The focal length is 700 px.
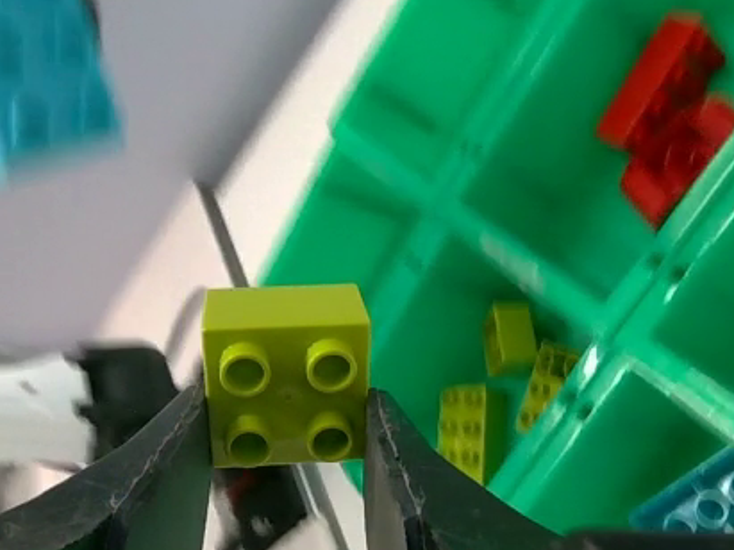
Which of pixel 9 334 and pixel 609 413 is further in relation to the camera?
pixel 9 334

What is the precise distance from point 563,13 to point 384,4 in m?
0.28

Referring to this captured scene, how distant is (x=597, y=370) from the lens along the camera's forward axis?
11.09 inches

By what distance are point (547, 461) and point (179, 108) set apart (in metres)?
0.53

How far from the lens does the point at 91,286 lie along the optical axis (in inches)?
30.84

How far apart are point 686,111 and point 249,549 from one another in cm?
41.8

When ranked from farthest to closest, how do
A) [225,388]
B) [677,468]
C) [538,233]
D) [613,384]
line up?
[538,233] > [677,468] > [613,384] > [225,388]

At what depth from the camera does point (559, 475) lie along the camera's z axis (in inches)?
11.26

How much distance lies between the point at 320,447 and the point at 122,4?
56.5 cm

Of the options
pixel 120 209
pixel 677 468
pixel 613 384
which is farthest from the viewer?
pixel 120 209

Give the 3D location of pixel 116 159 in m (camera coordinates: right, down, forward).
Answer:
(-0.251, -0.115, 0.692)

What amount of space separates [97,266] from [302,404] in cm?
70.0

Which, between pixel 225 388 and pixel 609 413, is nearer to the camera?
pixel 225 388

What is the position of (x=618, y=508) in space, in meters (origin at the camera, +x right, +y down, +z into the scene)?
(0.115, 0.107, 0.323)

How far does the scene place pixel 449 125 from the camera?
0.48 metres

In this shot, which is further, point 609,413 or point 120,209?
point 120,209

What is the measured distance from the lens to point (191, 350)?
672 millimetres

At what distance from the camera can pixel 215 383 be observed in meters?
0.13

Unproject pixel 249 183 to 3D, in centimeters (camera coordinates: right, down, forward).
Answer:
(-11.5, -8.9, 68.1)

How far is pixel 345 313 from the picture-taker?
0.440 ft

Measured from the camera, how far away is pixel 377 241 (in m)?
0.50

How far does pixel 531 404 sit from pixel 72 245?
557 mm

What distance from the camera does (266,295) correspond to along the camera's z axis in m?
0.14
